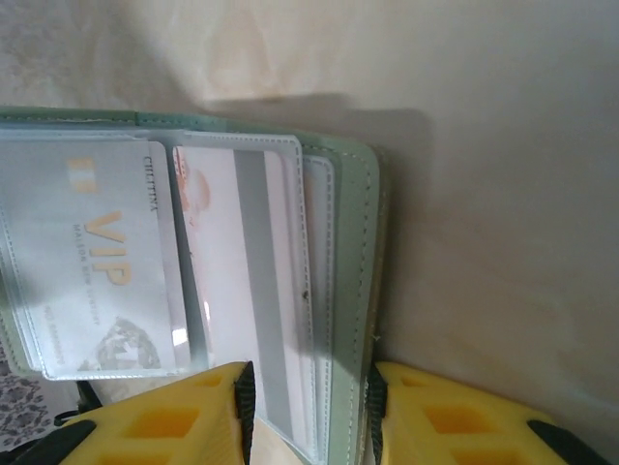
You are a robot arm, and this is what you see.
1. If you faced the camera, which of your ears, left or right, would be farther from the VIP card near (97, 262)?
left
2. To swap the VIP card near (97, 262) and the striped card near (247, 291), which way should someone at the camera slide the VIP card near (97, 262), right or left?
right
